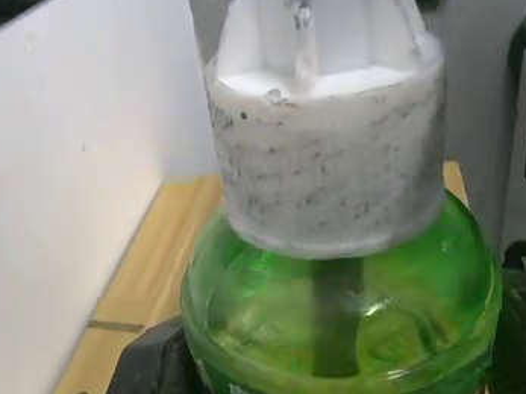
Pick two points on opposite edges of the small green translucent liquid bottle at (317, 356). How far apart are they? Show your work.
Physical size: about 3.7 cm
Edges: (197, 366), (492, 342)
Size in the image = sqrt((492 - 197)^2 + (366 - 342)^2) = 296 px
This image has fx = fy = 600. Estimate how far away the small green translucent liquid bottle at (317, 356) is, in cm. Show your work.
Depth = focal length * physical size / size in the image = 600 * 3.7 / 296 = 7.5 cm
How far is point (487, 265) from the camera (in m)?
0.076
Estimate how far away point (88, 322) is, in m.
0.405
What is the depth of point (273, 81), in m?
0.059
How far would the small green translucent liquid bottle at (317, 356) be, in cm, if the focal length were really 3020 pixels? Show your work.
Depth = focal length * physical size / size in the image = 3020 * 3.7 / 296 = 37.8 cm
